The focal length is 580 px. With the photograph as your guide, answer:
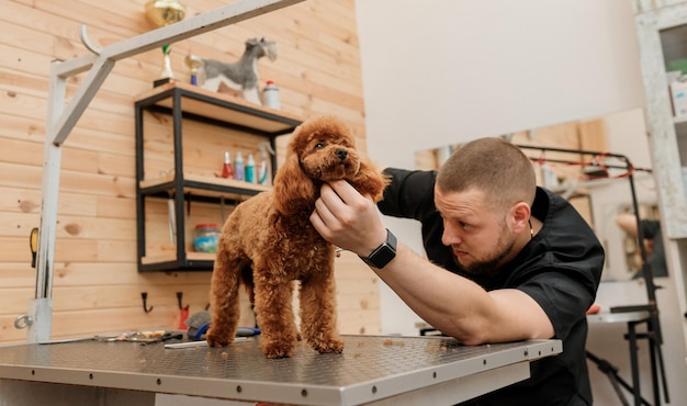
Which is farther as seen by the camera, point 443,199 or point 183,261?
point 183,261

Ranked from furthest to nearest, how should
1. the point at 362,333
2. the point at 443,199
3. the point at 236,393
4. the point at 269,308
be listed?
1. the point at 362,333
2. the point at 443,199
3. the point at 269,308
4. the point at 236,393

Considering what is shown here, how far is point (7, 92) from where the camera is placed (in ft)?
7.05

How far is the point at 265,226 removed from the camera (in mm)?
1048

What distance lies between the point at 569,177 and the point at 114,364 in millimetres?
2393

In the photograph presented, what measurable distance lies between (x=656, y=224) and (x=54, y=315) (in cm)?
254

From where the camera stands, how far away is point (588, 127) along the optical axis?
2.90m

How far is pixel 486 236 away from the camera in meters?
1.33

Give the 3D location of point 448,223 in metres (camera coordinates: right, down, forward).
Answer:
(0.25, 0.05, 1.36)

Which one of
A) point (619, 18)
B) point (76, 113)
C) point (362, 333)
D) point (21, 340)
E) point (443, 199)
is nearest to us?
point (443, 199)

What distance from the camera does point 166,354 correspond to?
1205 millimetres

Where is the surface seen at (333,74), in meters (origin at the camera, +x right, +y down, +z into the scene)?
(-0.07, -0.83, 3.73)

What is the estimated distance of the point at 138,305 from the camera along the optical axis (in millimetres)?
2436

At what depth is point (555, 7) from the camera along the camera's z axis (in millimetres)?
3098

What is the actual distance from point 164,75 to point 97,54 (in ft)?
3.27

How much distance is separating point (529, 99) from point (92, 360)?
2.63 metres

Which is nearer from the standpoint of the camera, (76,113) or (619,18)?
(76,113)

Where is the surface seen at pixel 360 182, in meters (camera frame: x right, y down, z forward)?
(0.03, -0.03, 1.00)

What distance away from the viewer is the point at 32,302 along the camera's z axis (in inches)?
65.1

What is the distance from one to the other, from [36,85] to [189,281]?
103 cm

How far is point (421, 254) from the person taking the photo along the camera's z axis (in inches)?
138

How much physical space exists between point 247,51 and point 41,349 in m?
1.73

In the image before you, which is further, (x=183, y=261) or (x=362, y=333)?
(x=362, y=333)
